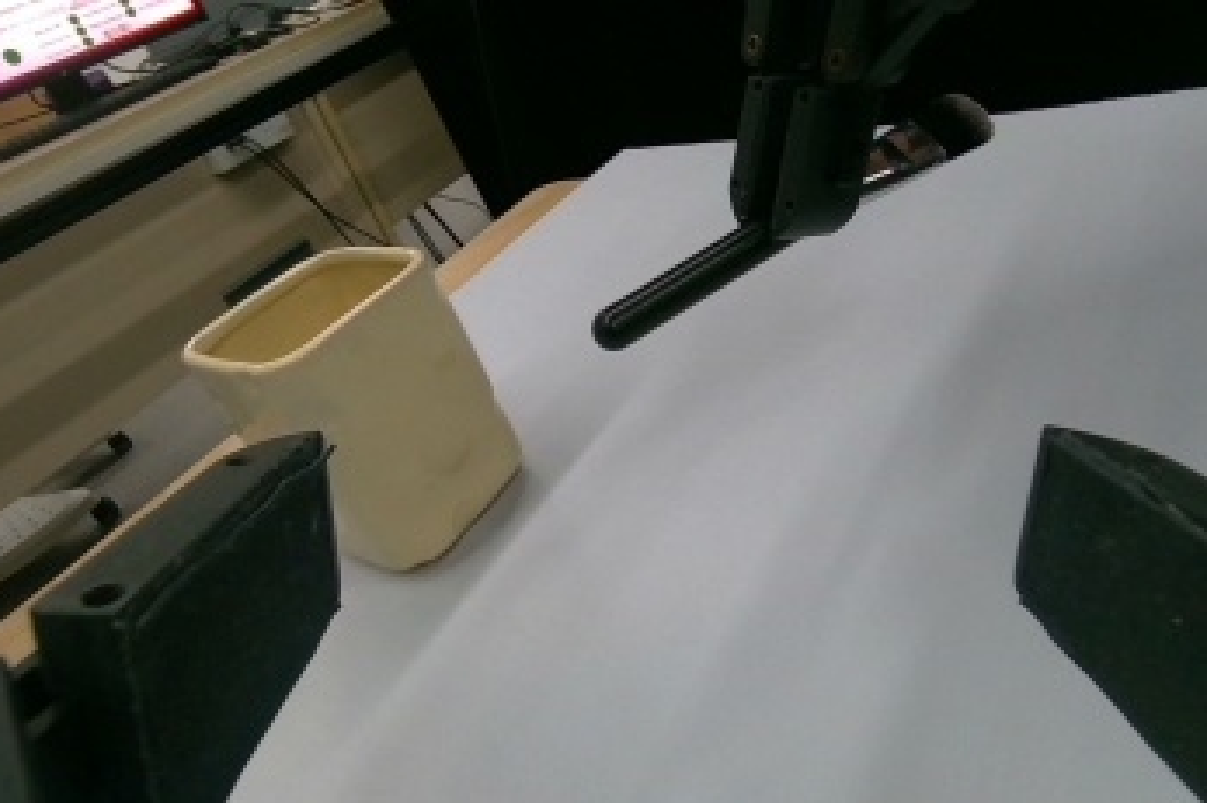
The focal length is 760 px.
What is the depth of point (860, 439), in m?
0.29
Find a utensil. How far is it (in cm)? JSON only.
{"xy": [693, 286], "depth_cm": 20.5}
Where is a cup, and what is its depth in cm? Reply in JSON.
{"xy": [363, 408], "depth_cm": 26.5}
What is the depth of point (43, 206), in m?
0.92
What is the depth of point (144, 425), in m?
2.04
